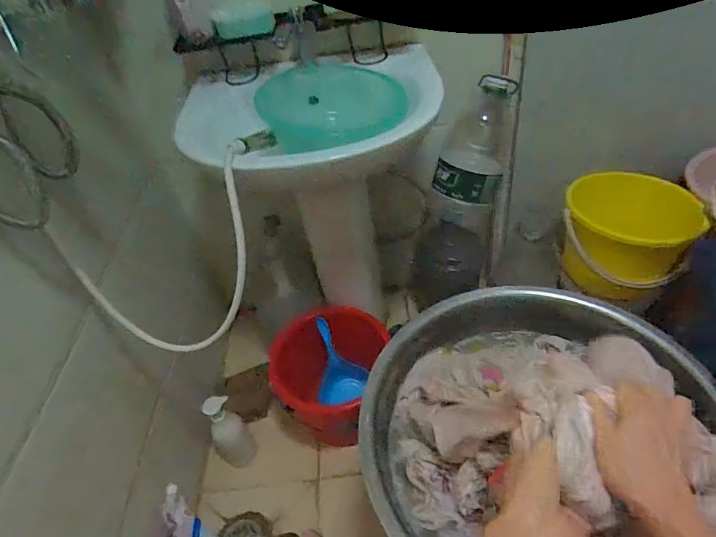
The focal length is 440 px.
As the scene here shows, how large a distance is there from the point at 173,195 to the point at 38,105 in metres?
0.485

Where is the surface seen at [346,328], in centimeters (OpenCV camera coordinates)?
(-3.0, 16.1, 119.6)

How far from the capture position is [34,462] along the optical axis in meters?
0.657

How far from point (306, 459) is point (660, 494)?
944 millimetres

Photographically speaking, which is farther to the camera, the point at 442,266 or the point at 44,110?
the point at 442,266

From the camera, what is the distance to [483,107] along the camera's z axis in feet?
3.610

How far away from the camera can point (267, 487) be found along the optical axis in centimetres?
112.7

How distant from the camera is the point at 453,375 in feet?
1.978

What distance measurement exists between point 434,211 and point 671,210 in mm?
580

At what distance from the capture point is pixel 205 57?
3.040ft

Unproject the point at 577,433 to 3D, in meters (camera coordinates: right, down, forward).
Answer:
(0.190, 0.142, 0.378)

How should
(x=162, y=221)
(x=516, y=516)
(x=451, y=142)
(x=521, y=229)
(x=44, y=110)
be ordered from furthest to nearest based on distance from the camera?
(x=521, y=229) > (x=451, y=142) > (x=162, y=221) > (x=44, y=110) > (x=516, y=516)

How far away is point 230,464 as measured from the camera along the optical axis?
1.126 metres

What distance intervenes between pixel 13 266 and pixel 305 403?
0.750m

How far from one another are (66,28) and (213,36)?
0.901 ft

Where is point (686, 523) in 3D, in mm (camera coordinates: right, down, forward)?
(243, 189, 322)

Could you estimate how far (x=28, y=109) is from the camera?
0.615 meters

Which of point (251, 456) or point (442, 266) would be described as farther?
point (442, 266)

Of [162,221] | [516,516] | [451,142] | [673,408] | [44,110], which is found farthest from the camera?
[451,142]

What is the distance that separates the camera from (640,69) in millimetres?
1387

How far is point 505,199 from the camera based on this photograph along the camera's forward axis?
1272 mm

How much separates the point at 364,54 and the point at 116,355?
0.819 meters

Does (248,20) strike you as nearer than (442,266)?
Yes
